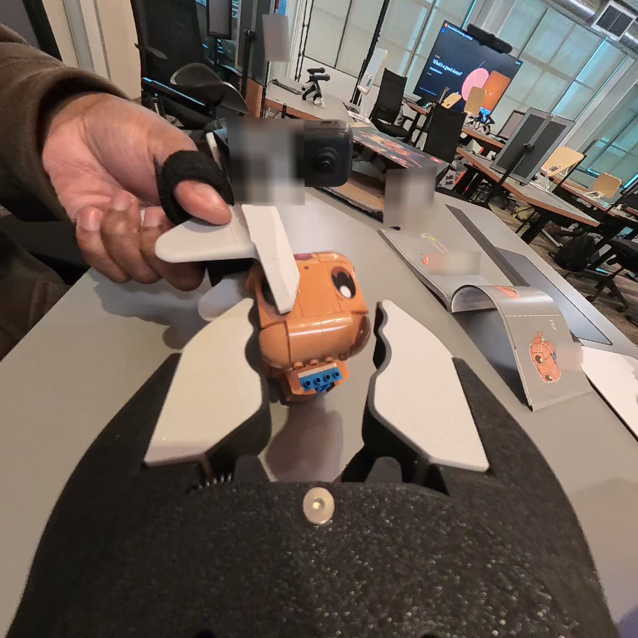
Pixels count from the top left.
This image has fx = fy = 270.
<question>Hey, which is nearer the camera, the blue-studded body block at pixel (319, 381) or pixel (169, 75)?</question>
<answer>the blue-studded body block at pixel (319, 381)</answer>
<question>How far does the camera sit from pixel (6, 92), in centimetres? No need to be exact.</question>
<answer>16 cm</answer>
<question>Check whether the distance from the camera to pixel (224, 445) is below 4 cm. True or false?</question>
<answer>false</answer>
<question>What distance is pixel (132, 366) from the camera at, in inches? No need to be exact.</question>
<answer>7 in</answer>
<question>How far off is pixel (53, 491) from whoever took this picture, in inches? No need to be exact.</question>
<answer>5 in</answer>
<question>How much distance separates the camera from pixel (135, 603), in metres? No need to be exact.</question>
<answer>0.04 m</answer>
